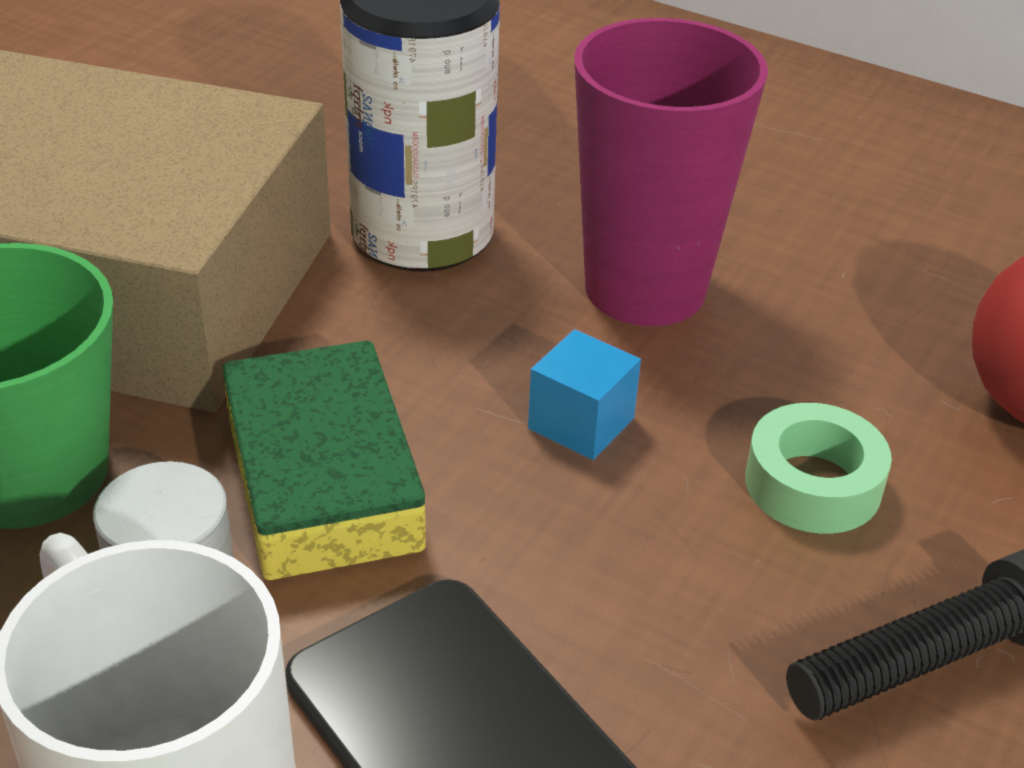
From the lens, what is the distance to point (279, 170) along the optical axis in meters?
0.60

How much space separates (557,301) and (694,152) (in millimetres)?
107

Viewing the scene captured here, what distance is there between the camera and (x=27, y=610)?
396 mm

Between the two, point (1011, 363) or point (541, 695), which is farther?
point (1011, 363)

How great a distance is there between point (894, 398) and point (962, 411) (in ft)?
0.09

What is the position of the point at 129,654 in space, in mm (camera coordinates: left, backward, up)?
(115, -439, -82)

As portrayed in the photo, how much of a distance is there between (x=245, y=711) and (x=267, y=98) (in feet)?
1.10

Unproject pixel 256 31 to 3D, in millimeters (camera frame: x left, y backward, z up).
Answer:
(145, -827, 200)

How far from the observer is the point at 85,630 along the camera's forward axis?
16.63 inches

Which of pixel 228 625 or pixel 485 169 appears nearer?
pixel 228 625

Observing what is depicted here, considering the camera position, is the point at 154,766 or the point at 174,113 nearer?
the point at 154,766

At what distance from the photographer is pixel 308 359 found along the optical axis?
561 mm

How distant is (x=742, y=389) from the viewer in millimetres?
601

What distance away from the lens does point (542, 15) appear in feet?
2.80

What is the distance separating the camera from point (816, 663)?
46.4 cm

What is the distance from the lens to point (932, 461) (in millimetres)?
572

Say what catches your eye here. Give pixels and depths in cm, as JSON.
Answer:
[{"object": "cup", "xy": [660, 159], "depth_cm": 56.7}, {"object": "mug", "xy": [145, 662], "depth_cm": 44.4}]
